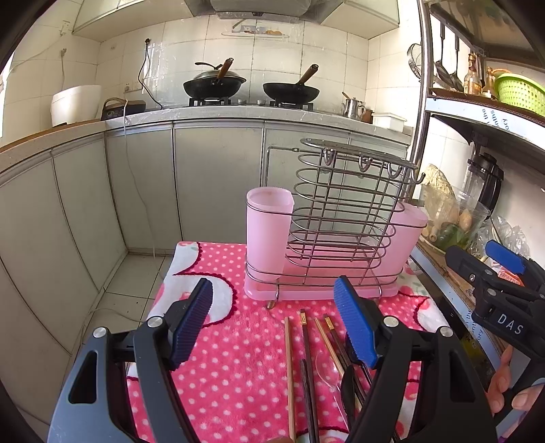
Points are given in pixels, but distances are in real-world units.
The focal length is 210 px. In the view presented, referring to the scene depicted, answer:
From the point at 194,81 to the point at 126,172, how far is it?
0.552m

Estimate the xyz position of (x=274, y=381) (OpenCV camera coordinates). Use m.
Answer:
(0.002, 0.188, 0.201)

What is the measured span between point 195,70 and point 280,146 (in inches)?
35.01

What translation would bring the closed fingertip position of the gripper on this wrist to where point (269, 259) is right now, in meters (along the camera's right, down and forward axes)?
(-0.004, 0.012, 0.155)

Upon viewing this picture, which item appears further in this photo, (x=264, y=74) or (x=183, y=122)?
(x=264, y=74)

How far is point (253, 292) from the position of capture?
11.65 inches

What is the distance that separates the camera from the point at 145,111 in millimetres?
1054

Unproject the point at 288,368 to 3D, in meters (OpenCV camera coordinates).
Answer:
(0.019, 0.176, 0.213)

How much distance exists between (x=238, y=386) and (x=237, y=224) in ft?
2.794

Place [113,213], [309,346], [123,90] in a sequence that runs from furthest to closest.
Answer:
[123,90] > [113,213] > [309,346]

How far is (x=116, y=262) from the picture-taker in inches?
34.99

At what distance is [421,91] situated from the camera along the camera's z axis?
14.63 inches

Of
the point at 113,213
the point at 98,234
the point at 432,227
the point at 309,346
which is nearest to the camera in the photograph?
the point at 309,346

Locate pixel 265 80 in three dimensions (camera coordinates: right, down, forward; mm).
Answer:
(-47, -944, 1140)

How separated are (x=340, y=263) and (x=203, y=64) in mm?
1174

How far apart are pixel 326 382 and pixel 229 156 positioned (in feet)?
2.768

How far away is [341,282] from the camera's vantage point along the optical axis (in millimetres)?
106

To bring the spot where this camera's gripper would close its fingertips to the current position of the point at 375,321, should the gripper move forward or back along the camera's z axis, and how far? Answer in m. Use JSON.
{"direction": "back", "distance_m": 0.057}

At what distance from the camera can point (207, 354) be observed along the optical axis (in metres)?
0.225

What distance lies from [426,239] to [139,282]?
1185 millimetres

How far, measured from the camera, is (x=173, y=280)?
0.326 m

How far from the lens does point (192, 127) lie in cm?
75.8

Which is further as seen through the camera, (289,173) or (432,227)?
(289,173)

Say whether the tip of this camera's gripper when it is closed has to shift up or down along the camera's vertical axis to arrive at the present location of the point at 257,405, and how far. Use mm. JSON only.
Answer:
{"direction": "down", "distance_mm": 168}

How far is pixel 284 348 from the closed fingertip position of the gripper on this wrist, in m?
0.175

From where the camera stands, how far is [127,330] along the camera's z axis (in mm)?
625

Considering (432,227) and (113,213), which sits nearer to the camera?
(432,227)
